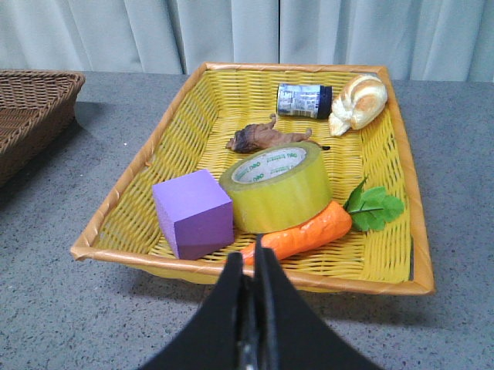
Operator: If a divider were set up midway between the toy carrot at column 366, row 211 and the tape at column 279, row 186, which compartment would the toy carrot at column 366, row 211 end up in, from the camera's view: left or right?
Robot: Right.
Operator: After swapping the positions of the tape at column 279, row 186 and the purple block at column 194, row 208 in an editor, which side of the purple block at column 194, row 208 is the tape at column 279, row 186 on, left or right?
Robot: Left.
Operator: If you cropped inward from the left edge of this photo, which would be cut off first, the purple block at column 194, row 208 or the orange carrot at column 332, row 223?
Robot: The purple block.
Operator: Should the operator aim the camera further left or right to push the toy carrot at column 366, row 211 out of the frame sooner?
Robot: Left.
